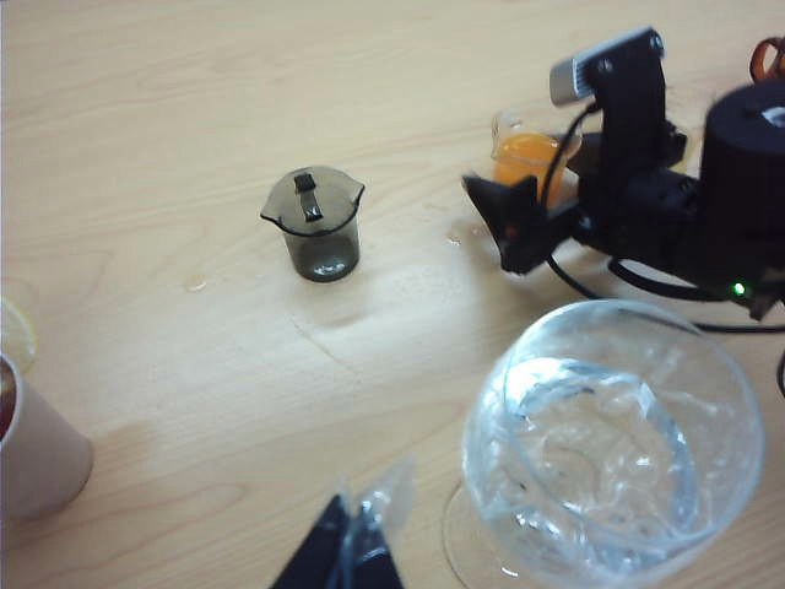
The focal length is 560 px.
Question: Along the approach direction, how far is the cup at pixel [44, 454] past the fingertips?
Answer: 0.142 metres along the approach axis.

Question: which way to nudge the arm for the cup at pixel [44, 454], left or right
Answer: Pretty sure it's left.

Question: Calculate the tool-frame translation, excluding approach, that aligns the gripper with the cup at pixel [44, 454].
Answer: You'd move 0.173 metres left and 0.127 metres down.

